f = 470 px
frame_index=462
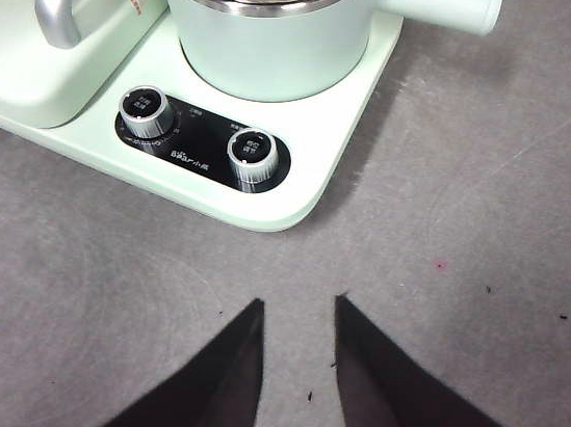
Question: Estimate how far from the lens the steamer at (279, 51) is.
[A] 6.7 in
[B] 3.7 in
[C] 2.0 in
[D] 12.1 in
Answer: D

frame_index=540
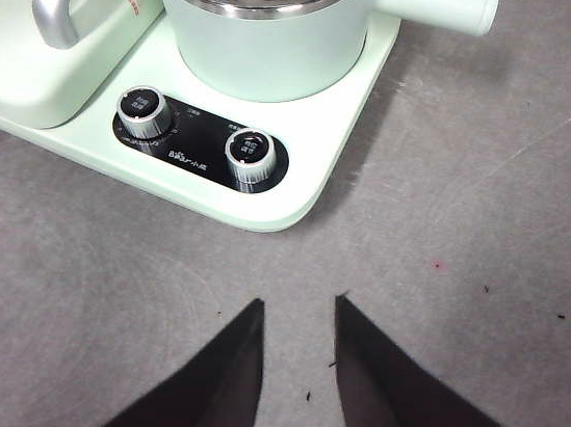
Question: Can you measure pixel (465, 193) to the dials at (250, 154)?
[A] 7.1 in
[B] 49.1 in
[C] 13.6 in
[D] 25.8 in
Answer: A

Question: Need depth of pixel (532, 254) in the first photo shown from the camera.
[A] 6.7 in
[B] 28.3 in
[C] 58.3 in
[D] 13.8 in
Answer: D

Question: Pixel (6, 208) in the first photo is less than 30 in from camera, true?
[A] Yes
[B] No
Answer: A

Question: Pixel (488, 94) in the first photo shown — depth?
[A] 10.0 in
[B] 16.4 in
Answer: B

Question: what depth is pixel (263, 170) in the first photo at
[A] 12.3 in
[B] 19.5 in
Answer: A

